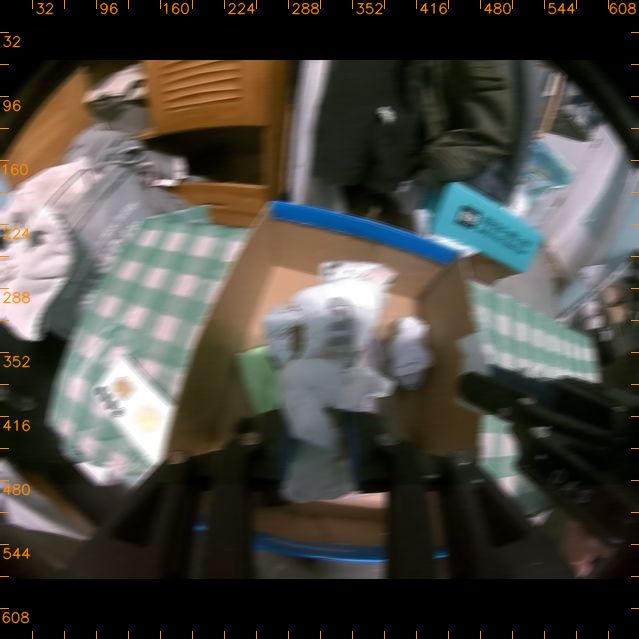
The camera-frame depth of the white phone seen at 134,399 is 231 millimetres.
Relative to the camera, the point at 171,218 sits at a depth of 356 millimetres.
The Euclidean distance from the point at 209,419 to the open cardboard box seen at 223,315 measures 101 millimetres.
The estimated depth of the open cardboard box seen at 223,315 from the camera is 203 millimetres.
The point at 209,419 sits 206 millimetres from the camera.
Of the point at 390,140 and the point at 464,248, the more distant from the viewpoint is the point at 464,248.
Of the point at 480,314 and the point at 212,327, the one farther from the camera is the point at 480,314.
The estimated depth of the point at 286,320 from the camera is 111 millimetres.
